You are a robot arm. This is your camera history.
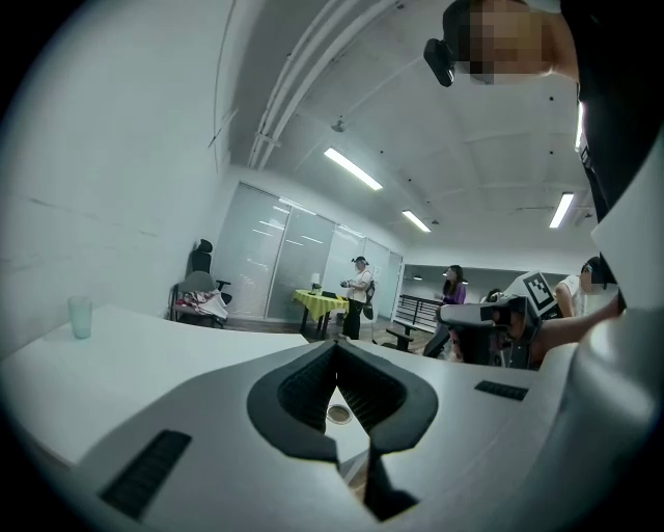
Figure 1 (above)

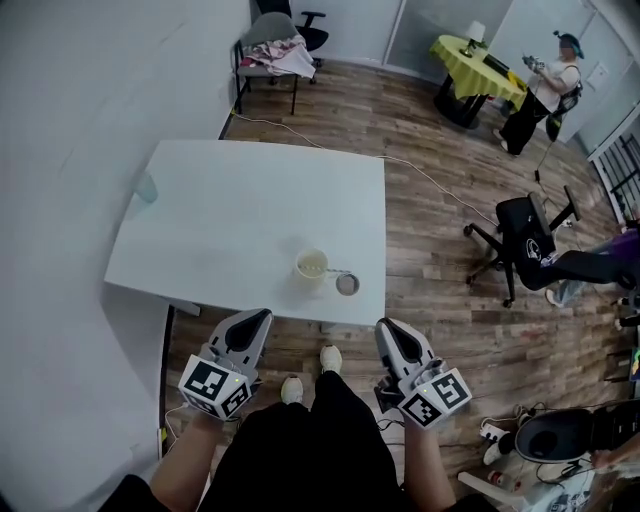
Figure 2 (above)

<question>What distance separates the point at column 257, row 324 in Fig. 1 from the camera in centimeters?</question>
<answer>238</answer>
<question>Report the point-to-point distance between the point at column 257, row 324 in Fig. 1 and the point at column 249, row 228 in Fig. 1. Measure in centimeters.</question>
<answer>163</answer>
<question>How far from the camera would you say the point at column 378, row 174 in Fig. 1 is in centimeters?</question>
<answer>294</answer>
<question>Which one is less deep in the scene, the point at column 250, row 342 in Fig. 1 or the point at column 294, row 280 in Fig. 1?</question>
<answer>point at column 250, row 342 in Fig. 1</answer>
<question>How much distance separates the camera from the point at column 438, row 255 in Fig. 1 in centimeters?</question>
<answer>428</answer>
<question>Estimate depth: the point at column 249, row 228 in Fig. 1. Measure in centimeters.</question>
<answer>241</answer>
